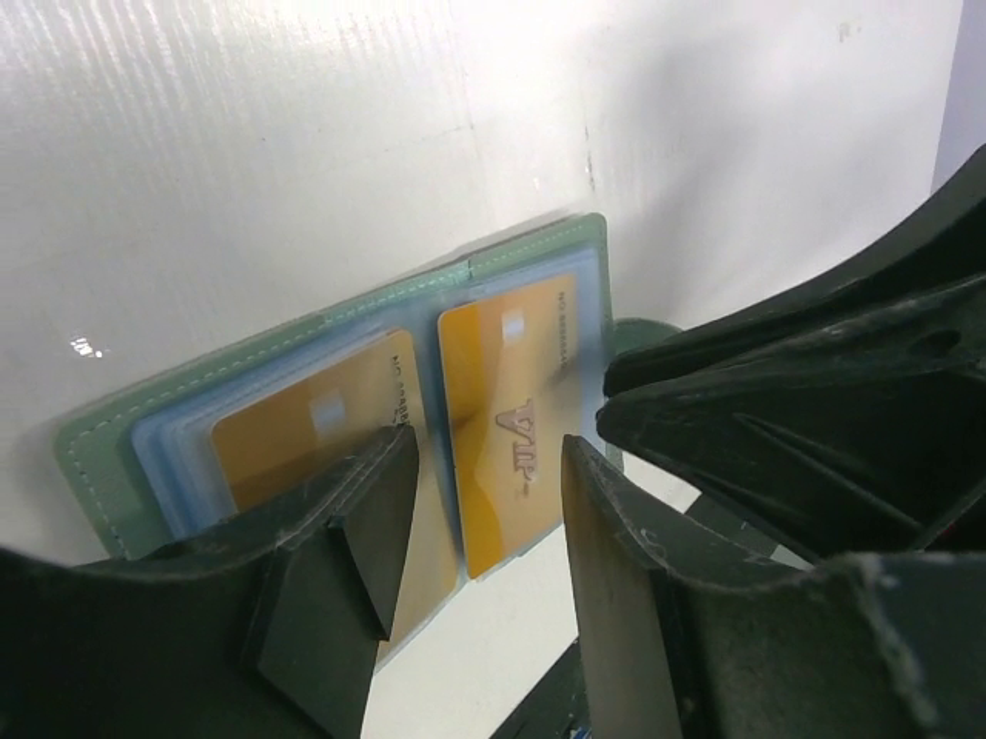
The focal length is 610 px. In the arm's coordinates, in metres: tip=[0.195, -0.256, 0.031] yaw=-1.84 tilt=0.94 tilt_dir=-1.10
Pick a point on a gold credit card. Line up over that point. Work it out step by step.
Gold credit card: pixel (512, 342)
Where the gripper would land: (421, 407)
Offset right in the image ~ 0.034 m
Offset up in the image ~ 0.012 m
Image right, in the arm's axes = (cos(yaw), sin(yaw)) = (cos(-1.84), sin(-1.84)) = (-0.266, -0.964)
Image up, in the arm's axes = (-sin(yaw), cos(yaw)) = (0.964, -0.266)
Move = offset right * image right + offset up * image up = 0.034 * (-0.266, -0.964) + 0.012 * (0.964, -0.266) = (0.003, -0.036) m
Target = tip + move = (0.195, -0.256) + (0.003, -0.036) = (0.198, -0.292) m
Distance to move = sqrt(0.003**2 + (-0.036)**2) = 0.036 m
Lined up before the move (within 0.02 m)? 0.036 >= 0.02, so no
